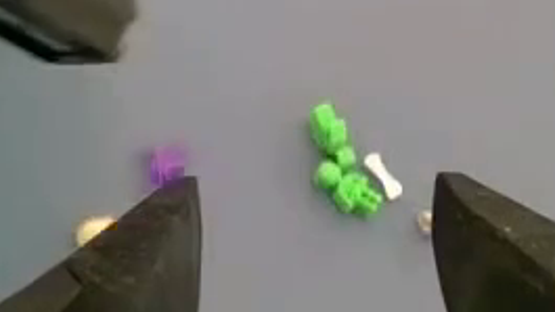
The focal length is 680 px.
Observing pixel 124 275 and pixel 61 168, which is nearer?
pixel 124 275

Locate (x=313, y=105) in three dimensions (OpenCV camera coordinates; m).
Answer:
(0.019, -0.028, 0.371)

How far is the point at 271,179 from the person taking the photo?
0.34 meters

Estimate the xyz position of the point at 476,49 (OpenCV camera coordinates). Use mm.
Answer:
(124, -67, 427)

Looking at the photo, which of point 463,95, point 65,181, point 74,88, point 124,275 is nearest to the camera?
point 124,275

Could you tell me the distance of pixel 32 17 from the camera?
0.15 m

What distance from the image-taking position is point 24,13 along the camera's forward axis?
0.15m

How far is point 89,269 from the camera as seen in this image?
7.3 centimetres

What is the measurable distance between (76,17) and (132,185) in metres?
0.17

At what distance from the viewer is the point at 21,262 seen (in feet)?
0.95

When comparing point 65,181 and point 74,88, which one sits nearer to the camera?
point 65,181

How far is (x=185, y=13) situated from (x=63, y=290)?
0.33 metres

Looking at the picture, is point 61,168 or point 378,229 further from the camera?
point 378,229

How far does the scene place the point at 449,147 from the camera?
0.38m

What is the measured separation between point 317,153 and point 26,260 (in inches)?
5.95

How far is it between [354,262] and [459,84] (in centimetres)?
14.0

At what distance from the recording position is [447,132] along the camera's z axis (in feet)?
1.27

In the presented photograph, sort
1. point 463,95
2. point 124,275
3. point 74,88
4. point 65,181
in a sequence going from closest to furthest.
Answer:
point 124,275, point 65,181, point 74,88, point 463,95

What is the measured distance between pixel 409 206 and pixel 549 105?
13.1cm

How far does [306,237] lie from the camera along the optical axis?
33.0 centimetres

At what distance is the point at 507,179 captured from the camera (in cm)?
38.1

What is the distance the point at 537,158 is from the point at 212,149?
188 millimetres

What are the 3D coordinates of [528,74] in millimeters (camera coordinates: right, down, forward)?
(156, -52, 429)
